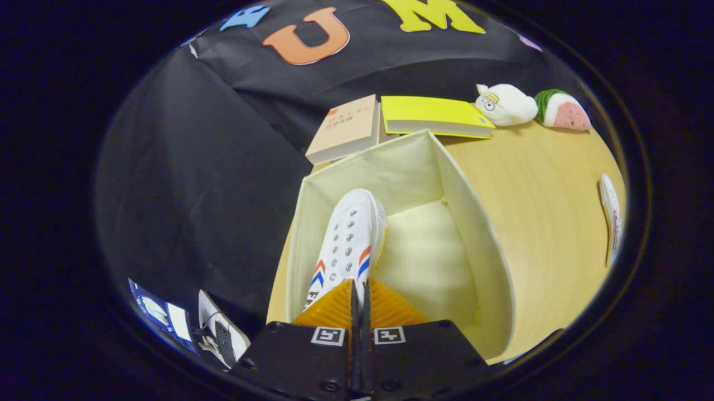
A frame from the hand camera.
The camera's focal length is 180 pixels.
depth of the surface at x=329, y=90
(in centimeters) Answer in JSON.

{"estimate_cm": 57.8}

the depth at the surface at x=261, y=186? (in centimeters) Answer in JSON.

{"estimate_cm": 73.3}

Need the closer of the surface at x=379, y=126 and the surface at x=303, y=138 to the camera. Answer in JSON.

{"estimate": "surface at x=379, y=126"}

